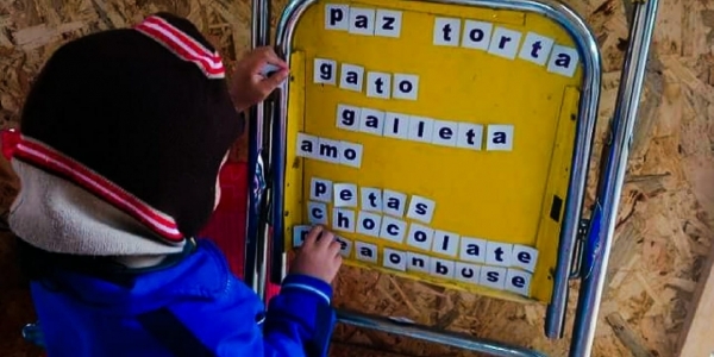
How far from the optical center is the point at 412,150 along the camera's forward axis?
3.90ft

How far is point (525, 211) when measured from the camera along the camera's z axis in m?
1.18

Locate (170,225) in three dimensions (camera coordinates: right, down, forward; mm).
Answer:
(-187, 47, 868)

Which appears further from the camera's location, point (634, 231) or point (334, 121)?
point (634, 231)

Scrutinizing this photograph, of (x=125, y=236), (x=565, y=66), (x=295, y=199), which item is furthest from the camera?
(x=295, y=199)

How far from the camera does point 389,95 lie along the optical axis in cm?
116

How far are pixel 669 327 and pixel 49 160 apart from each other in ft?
3.80

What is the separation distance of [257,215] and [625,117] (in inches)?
21.0

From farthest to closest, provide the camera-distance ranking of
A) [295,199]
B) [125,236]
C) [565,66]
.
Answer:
[295,199] > [565,66] > [125,236]

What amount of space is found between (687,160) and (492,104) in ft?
1.44

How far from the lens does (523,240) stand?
1197 mm

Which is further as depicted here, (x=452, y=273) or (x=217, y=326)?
(x=452, y=273)

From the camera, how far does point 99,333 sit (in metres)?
0.92

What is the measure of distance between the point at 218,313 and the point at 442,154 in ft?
1.29

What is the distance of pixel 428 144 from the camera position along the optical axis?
1173mm

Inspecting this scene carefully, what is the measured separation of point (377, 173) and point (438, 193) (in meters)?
0.09

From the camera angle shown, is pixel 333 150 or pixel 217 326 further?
pixel 333 150

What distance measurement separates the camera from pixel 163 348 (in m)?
0.91

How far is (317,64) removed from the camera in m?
1.18

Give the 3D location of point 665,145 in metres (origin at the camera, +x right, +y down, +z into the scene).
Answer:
(0.49, -0.05, 1.38)

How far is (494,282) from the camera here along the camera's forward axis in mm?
1238

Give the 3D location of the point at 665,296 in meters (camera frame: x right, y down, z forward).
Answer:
(0.54, 0.21, 1.52)

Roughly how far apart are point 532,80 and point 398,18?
0.19 metres
